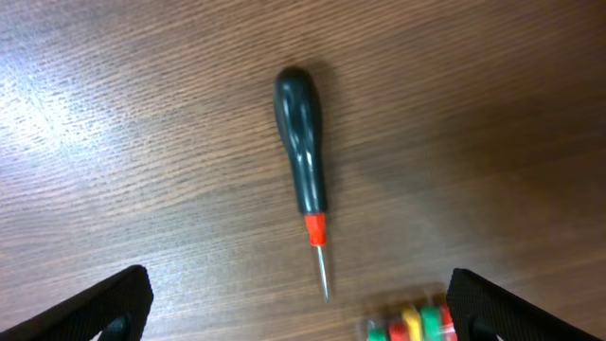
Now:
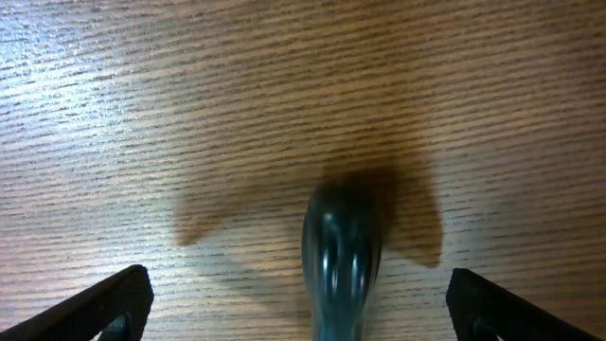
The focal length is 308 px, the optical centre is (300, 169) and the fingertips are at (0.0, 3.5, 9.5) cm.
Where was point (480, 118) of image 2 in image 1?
[365, 23]
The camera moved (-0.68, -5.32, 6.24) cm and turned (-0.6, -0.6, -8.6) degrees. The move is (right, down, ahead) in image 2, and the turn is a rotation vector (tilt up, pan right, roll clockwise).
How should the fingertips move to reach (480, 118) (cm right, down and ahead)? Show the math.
Same point in image 1: (365, 23)
Lens distortion: small
Without the rotation = (365, 23) rotated by (0.6, 0.6, 8.6) degrees = (390, 30)
Shift in x = 390 − 480 = -90 px
Pixels from centre = 390 − 300 = 90 px
Depth = (focal length × move right − pixels from centre × move ahead) / shift = (308 × (-0.68) − 90 × 6.24) / (-90) = (-209.44 − 561.6) / (-90) = -771.04 / (-90) = 8.6 cm
Right of the camera = (x − centre x) × depth / focal length = (480 − 300) × 8.6 / 308 = 5.0 cm
Down from the camera = (y − centre y) × depth / focal length = (118 − 169) × 8.6 / 308 = -1.4 cm
From the fingertips = (right, down, depth) − fingertips = (5.0, -1.4, 8.6) − (0.0, 3.5, 9.5) = (5.0, -4.9, -0.9) cm
If I closed now, would that point be between the fingertips? no
